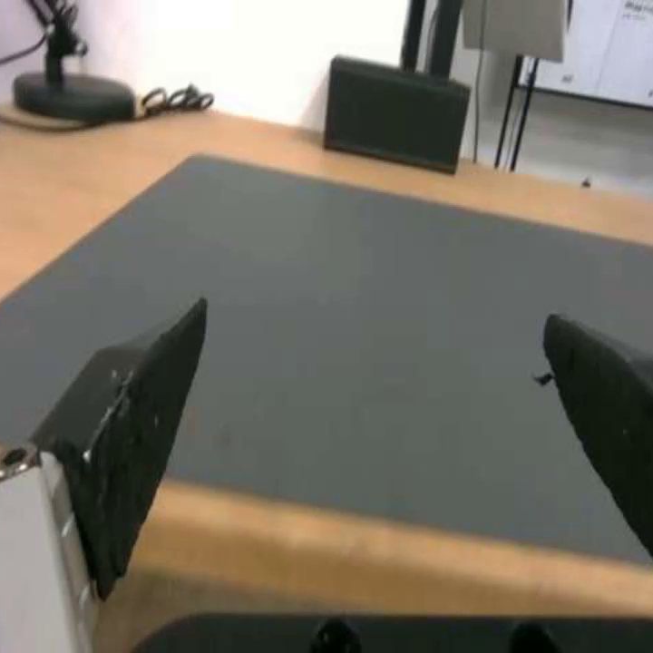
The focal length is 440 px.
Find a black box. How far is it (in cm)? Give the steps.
Location: (393, 114)
Opposite edges: (327, 101), (462, 128)
Size in the image = sqrt((462 - 327)^2 + (128 - 101)^2) = 138 px
Actual size ≈ 19.8 cm
Depth = focal length * actual size / size in the image = 440 * 19.8 / 138 = 63.1 cm
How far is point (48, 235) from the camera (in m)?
0.32
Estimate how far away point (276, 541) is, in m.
0.17
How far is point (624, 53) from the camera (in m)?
2.48
